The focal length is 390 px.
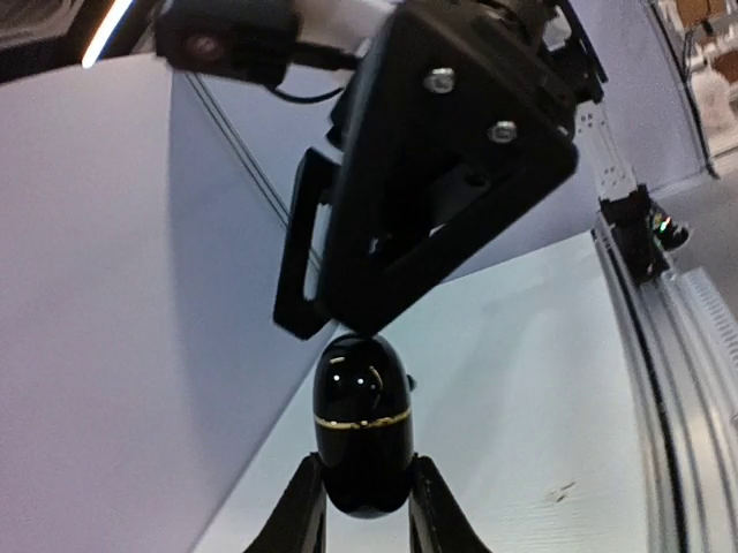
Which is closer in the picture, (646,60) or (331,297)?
(331,297)

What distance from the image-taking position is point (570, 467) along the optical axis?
36.4 centimetres

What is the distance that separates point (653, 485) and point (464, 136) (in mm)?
406

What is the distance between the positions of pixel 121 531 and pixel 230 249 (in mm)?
649

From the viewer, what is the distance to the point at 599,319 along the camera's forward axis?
53.0cm

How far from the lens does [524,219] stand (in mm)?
860

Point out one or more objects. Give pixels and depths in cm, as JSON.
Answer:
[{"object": "glossy black charging case", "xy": [363, 421], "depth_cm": 7.9}]

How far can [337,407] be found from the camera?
0.264 feet

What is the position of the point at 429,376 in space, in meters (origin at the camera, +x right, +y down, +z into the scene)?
(0.111, 0.182, 0.666)

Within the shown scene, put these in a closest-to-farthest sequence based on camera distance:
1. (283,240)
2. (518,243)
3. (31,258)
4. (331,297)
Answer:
(331,297) → (31,258) → (518,243) → (283,240)

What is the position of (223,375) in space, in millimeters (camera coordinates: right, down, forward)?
(-296, 214, 763)

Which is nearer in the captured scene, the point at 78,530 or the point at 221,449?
the point at 78,530

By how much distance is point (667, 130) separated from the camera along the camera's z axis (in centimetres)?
63.1

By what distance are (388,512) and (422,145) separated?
101 millimetres

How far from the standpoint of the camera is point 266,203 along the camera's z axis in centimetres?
104.9

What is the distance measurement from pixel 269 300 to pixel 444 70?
90.9cm

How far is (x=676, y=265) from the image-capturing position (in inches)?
19.67

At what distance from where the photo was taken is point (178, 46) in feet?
0.366
